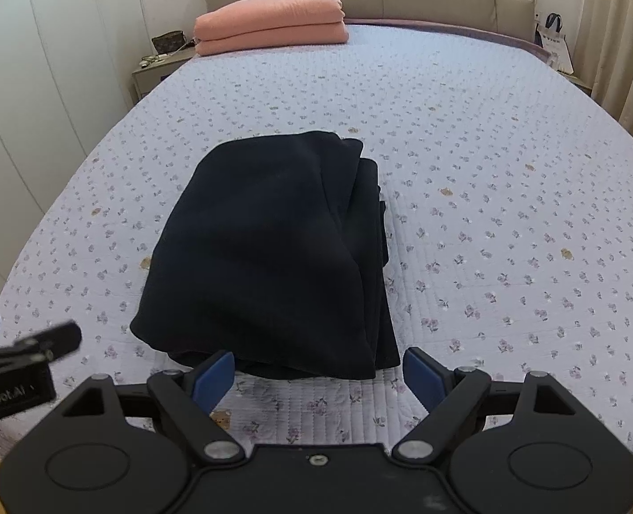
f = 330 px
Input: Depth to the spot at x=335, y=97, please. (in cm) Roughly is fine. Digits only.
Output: 74
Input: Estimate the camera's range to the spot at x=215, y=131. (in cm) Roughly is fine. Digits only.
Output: 66
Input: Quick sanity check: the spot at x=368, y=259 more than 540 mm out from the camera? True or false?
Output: False
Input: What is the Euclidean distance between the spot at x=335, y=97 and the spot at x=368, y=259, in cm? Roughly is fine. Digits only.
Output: 56
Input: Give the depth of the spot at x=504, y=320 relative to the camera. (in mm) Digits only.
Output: 344
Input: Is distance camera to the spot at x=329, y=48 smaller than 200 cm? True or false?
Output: True
